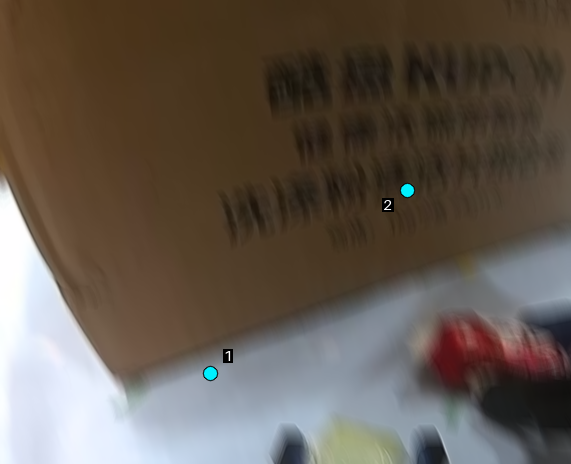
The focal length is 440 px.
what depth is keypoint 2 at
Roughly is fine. 5 in
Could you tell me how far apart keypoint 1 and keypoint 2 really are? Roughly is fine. 4 in
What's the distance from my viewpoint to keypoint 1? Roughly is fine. 6 in
